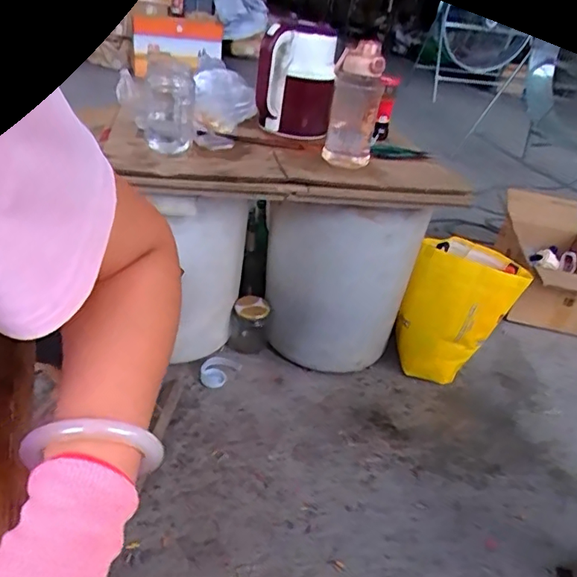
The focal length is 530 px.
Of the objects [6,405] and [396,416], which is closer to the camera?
[6,405]

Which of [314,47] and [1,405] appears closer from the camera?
[1,405]

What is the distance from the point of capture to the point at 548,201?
5.853 ft

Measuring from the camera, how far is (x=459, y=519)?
38.69 inches

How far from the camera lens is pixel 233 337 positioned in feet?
4.274

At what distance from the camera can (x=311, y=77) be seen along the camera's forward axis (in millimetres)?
1122

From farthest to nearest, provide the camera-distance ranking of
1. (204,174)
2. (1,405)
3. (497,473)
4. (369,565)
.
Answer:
1. (497,473)
2. (204,174)
3. (369,565)
4. (1,405)

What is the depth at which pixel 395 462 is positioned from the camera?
3.512 feet

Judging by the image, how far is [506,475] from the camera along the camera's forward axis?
1.070m

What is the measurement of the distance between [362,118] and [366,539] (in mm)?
790

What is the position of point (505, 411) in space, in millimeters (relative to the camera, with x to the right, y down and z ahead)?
(511, 290, 1237)

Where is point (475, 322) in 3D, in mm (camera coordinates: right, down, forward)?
(460, 83, 1293)

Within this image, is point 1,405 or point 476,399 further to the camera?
point 476,399

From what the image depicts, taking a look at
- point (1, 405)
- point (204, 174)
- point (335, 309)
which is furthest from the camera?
point (335, 309)

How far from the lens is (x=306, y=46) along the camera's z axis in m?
1.110

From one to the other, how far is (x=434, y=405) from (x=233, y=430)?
18.76 inches

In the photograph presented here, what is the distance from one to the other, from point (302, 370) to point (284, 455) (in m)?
0.265

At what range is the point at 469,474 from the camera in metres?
1.059

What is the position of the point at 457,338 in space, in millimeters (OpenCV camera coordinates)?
(416, 124, 1293)

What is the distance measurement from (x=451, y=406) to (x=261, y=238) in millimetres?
659

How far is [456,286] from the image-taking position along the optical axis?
124.0 centimetres

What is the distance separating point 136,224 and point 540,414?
3.878ft

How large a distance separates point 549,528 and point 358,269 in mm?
611
